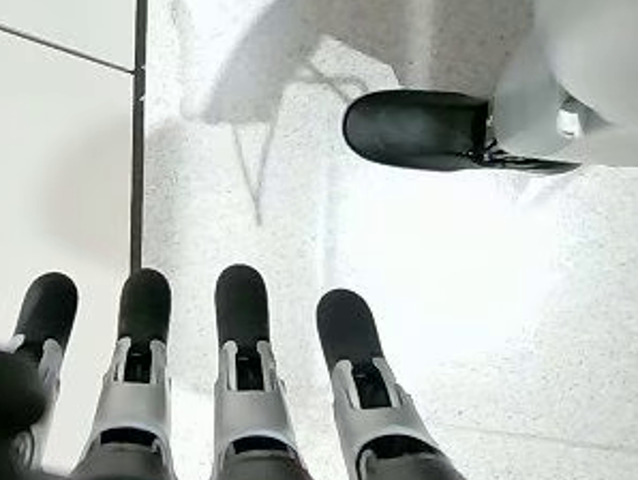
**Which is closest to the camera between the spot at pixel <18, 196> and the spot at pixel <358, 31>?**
The spot at pixel <18, 196>

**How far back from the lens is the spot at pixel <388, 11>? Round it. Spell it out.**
Fifty-eight centimetres

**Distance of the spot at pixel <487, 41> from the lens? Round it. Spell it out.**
Fifty-nine centimetres

